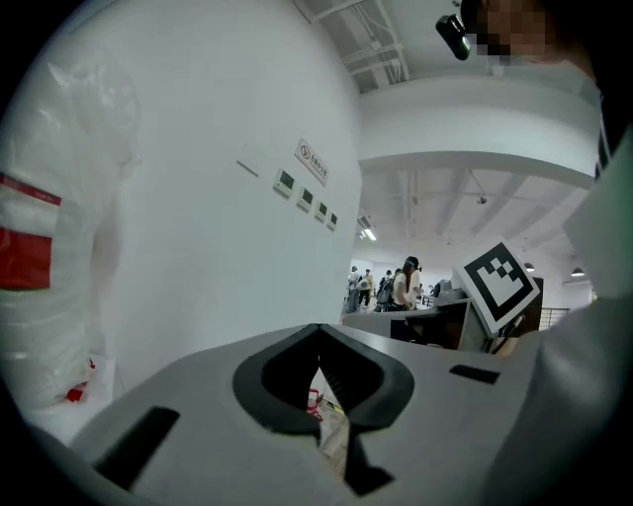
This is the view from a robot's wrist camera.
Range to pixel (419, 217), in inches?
145.0in from the camera.

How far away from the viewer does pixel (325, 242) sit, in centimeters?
It's roughly 83.0cm from the lens.

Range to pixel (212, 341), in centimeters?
35.7cm from the camera.

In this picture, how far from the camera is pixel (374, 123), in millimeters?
Pixel (374, 123) sits about 1158mm away.

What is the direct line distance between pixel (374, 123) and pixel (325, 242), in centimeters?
roughly 138.7cm

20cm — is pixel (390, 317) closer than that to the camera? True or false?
True.

